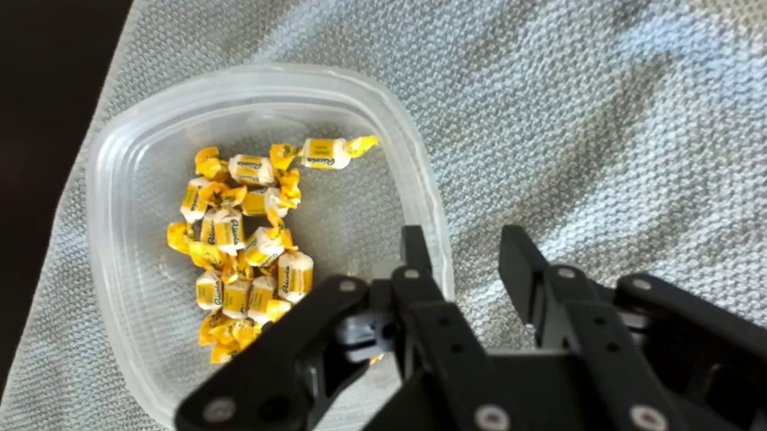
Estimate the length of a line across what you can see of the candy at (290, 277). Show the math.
Actual size ≈ 1.8 cm
Opposite edges: (278, 277), (312, 277)
Apparent size = 312 − 278 = 34 px
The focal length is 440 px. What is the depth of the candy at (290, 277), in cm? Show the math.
Depth = focal length × actual size ÷ apparent size = 440 × 1.8 ÷ 34 = 23.3 cm
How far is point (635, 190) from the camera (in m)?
0.196
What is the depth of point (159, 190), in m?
0.237
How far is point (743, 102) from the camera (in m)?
0.182
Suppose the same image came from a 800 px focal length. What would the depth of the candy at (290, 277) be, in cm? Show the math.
Depth = focal length × actual size ÷ apparent size = 800 × 1.8 ÷ 34 = 42.4 cm
